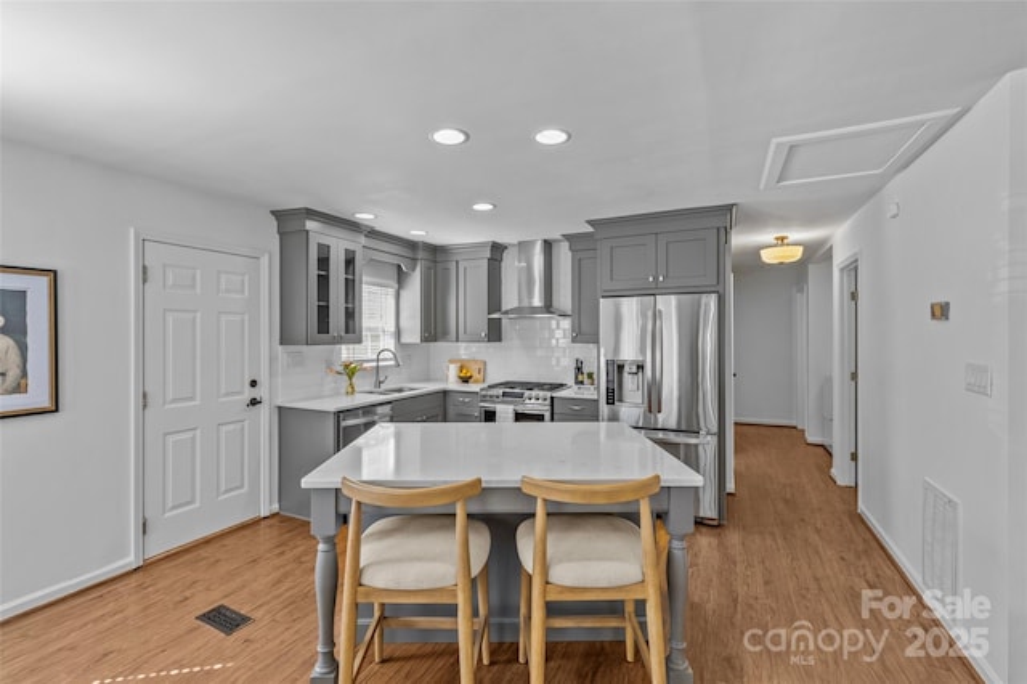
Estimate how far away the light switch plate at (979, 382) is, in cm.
217.6
